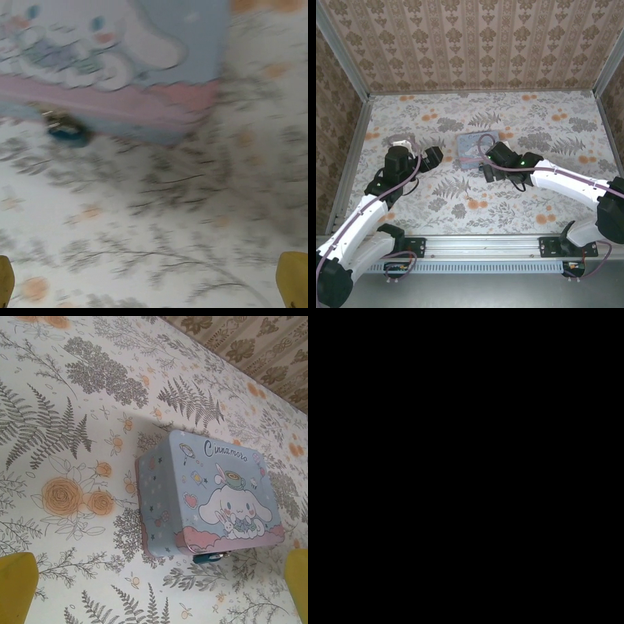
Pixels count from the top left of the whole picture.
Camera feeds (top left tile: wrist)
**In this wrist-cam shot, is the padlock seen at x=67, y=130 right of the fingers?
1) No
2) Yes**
1) No

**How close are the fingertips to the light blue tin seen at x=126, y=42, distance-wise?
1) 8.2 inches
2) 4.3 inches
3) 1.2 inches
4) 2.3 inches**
2) 4.3 inches

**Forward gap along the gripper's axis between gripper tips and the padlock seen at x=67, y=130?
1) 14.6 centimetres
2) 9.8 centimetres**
2) 9.8 centimetres

